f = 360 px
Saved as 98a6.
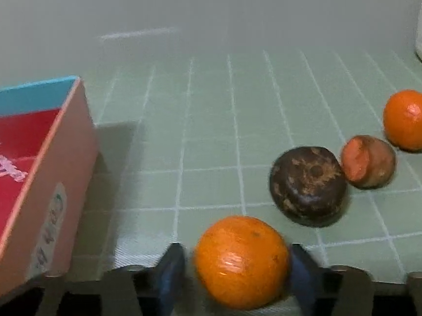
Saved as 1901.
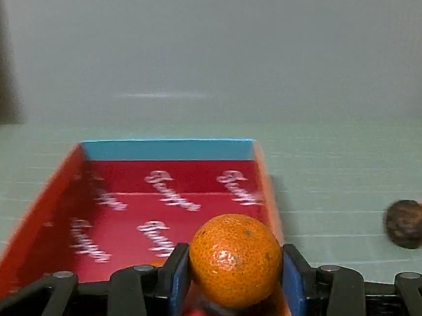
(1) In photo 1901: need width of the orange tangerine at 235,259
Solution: 1.3 inches.
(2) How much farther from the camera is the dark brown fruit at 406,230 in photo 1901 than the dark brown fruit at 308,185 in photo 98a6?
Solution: 3.7 inches.
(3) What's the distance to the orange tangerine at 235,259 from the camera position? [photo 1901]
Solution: 4.9 inches.
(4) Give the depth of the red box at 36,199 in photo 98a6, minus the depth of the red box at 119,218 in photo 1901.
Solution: -6.8 inches.
